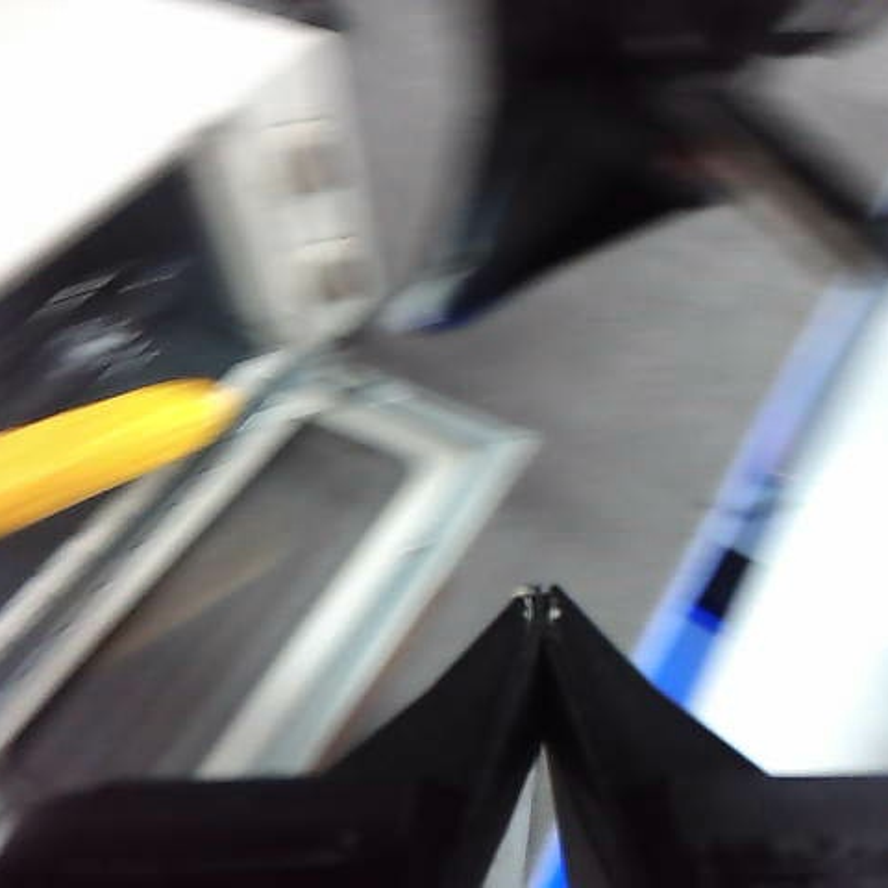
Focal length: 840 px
Operator: How far past the fingertips, in the pointing direction, is the corn @ (x=74, y=459)? [cm]
Robot: 25.7 centimetres.
Operator: What left-right shift would put the TCP in line with the corn @ (x=74, y=459)? [cm]
Robot: Left by 21.6 centimetres.
